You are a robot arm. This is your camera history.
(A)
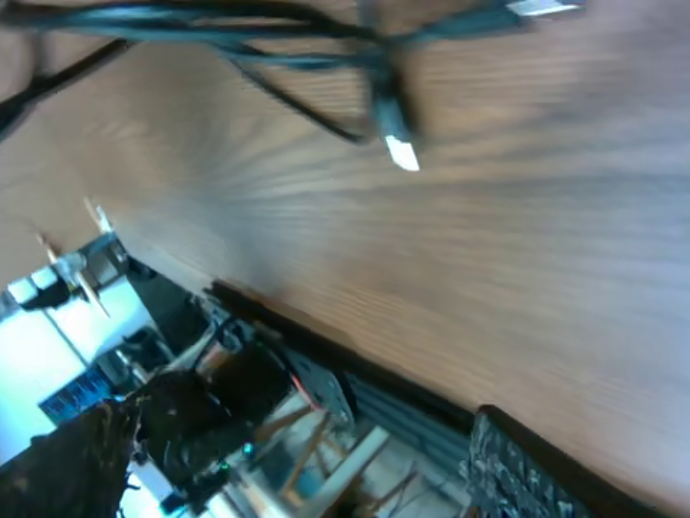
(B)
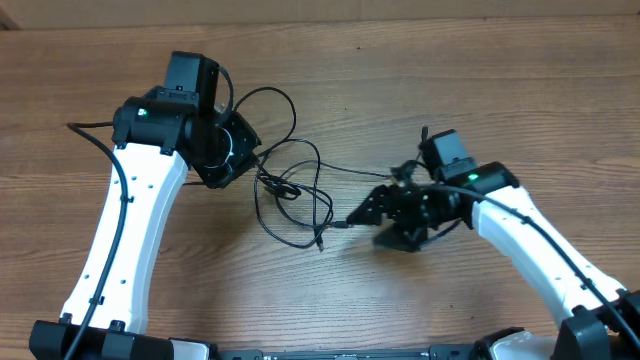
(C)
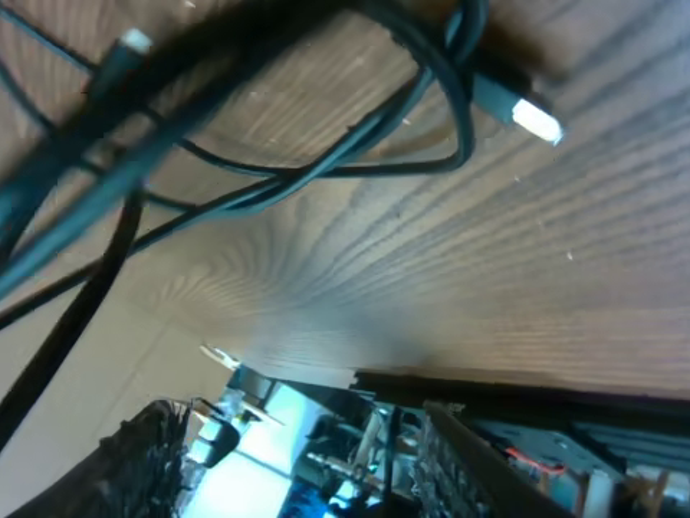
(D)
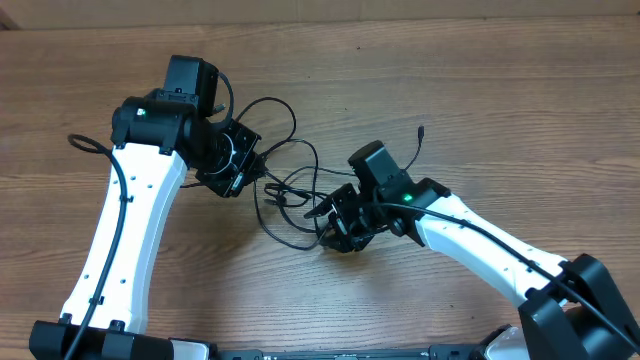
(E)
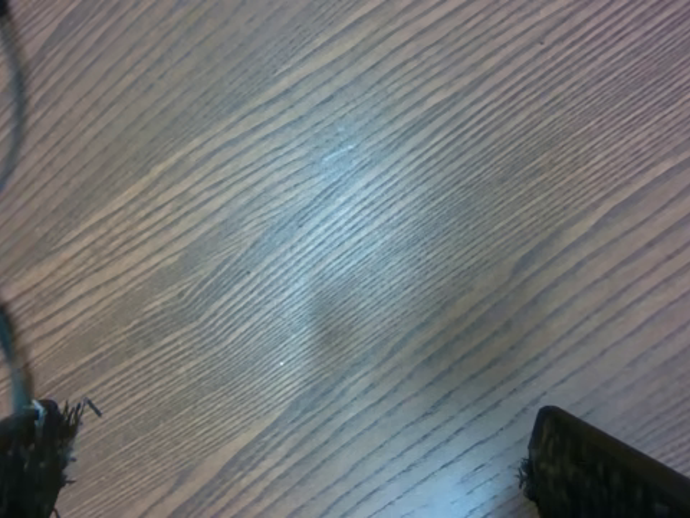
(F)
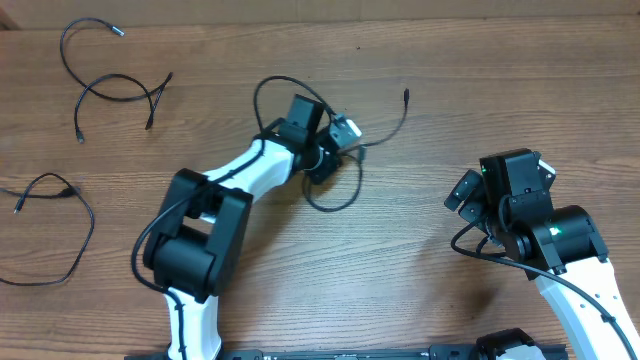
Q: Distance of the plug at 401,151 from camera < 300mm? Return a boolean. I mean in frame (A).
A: true
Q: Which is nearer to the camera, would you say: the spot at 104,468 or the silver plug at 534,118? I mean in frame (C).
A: the spot at 104,468
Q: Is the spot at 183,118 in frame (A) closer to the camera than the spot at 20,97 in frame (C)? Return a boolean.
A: false
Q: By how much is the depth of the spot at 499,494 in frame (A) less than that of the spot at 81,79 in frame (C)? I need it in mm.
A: 133mm
